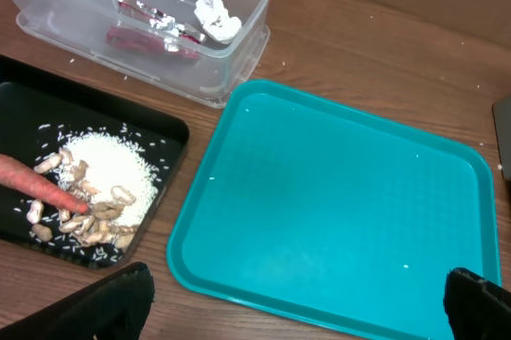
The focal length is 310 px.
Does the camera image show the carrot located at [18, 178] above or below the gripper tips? above
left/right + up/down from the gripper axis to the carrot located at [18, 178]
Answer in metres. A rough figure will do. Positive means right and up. [-0.29, -0.07]
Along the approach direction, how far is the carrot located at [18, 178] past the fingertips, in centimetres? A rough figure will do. 21
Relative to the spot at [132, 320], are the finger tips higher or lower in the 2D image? higher
